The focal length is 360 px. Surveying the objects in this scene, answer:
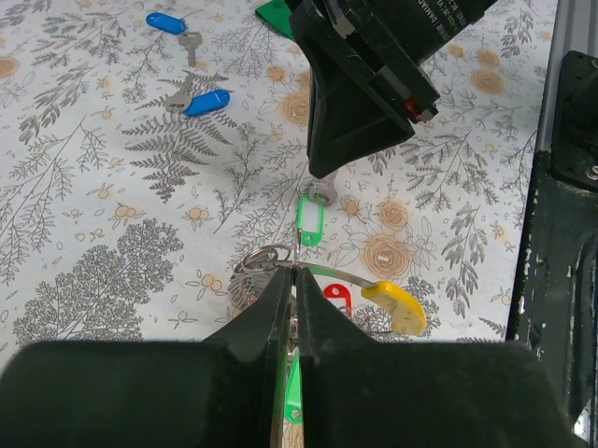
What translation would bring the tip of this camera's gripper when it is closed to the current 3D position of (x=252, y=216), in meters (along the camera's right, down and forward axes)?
(-0.037, -0.029, 0.159)

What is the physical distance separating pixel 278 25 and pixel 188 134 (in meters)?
0.18

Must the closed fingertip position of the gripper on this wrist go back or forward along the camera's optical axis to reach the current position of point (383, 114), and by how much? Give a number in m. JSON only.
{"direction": "forward", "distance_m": 0.074}

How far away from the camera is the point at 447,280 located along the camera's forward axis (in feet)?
0.98

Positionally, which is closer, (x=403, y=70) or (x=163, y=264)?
(x=403, y=70)

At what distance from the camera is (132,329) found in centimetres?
25.9

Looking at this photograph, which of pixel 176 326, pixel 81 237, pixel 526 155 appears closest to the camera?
pixel 176 326

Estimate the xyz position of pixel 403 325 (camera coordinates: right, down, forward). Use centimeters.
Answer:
(4.9, 4.6, 17.4)

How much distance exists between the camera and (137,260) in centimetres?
28.2

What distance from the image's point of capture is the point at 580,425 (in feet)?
0.85

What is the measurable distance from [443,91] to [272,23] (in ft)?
0.68

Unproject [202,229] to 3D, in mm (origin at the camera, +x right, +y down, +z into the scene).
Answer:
(-81, 0, 299)

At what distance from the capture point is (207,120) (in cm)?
34.8

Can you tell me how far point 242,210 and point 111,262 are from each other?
0.11 meters

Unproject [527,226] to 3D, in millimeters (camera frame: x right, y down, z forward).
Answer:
(208, -2, 331)

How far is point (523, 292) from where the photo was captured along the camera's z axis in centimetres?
29.9

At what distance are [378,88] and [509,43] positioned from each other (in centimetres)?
36.1

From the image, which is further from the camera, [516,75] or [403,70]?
[516,75]

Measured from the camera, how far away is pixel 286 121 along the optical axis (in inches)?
14.05

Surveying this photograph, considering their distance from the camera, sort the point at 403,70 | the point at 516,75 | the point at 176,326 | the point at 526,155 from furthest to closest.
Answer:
1. the point at 516,75
2. the point at 526,155
3. the point at 176,326
4. the point at 403,70

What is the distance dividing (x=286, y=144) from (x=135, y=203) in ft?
0.47

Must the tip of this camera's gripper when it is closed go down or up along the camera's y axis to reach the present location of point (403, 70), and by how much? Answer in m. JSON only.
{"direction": "up", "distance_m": 0.099}

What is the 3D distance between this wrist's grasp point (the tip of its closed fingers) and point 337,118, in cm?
11.9

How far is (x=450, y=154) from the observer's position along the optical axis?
358 mm

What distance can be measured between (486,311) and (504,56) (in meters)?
0.32

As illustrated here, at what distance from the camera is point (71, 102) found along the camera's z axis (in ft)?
1.13

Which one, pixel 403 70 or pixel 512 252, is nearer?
pixel 403 70
